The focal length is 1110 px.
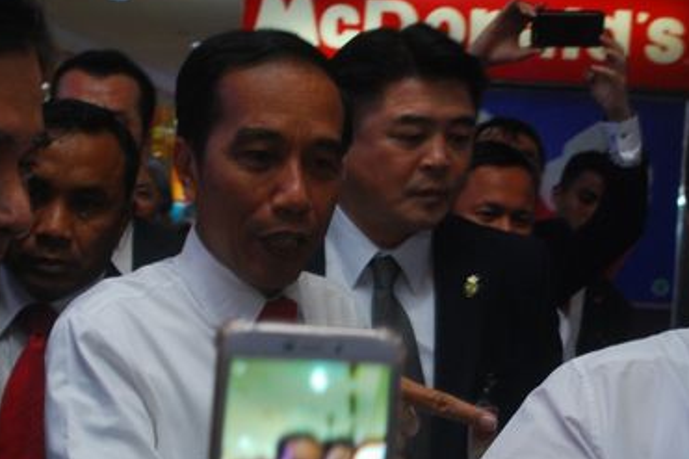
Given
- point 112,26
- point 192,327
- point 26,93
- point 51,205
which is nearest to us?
point 26,93

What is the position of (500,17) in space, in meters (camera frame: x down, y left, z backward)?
(-0.52, -0.39, -2.78)

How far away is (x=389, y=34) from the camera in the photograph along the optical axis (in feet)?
8.29

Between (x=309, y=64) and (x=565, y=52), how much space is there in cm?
277

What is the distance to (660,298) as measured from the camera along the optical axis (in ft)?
14.7

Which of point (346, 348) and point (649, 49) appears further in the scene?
point (649, 49)

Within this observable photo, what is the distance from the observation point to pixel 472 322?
219cm

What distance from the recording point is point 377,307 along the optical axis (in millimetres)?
2223

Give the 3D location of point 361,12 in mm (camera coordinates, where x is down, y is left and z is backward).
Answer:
(-828, -68, -4356)

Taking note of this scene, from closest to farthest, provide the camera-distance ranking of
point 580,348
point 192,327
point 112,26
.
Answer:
point 192,327
point 580,348
point 112,26

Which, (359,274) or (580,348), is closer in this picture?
(359,274)

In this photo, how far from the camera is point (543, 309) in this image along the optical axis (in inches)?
89.8

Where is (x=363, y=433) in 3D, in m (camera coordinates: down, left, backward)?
(0.15, -0.01, -0.82)

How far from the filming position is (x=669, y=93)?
436 cm

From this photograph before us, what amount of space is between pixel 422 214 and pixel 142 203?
1202mm

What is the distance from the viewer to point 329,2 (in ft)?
14.3

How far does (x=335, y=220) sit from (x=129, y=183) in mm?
430

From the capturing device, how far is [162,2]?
10312 mm

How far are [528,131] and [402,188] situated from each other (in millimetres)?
1458

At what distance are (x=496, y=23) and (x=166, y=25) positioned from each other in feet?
29.3

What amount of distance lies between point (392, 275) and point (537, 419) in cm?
79

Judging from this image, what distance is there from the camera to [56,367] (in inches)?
61.7

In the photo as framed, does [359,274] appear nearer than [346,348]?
No
